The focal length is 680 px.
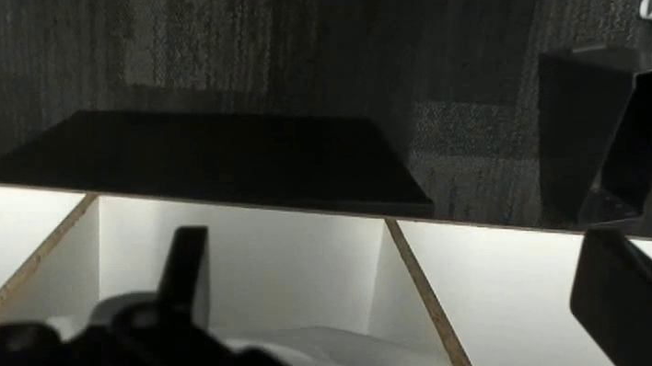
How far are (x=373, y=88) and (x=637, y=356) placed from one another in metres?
1.026

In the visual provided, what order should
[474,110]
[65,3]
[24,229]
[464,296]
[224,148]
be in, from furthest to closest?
[474,110] → [65,3] → [224,148] → [464,296] → [24,229]

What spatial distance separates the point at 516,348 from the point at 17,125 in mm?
874

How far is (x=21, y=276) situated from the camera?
0.466m

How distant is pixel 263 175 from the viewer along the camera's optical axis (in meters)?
0.802

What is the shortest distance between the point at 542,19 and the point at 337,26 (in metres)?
0.329

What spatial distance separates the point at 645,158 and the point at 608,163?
3.29 inches

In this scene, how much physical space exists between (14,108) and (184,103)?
290 mm

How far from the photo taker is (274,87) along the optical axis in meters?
1.135

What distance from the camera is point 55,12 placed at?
107.8 cm

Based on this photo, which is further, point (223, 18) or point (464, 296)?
point (223, 18)

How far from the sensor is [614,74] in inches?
35.87

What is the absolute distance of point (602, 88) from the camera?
950mm

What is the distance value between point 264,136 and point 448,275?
15.76 inches

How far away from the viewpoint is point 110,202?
666 mm

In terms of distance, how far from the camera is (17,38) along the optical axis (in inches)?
42.68

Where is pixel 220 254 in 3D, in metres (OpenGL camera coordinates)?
(-0.109, -0.074, -0.686)

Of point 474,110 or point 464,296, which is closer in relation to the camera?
point 464,296

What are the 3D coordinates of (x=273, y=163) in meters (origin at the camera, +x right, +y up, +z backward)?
(-0.066, 0.025, -0.851)

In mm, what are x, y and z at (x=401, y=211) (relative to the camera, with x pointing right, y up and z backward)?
(77, -30, -706)

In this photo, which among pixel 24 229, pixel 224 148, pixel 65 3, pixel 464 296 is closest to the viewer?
pixel 24 229

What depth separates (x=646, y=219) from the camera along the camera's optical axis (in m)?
1.260

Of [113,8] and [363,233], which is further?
[113,8]
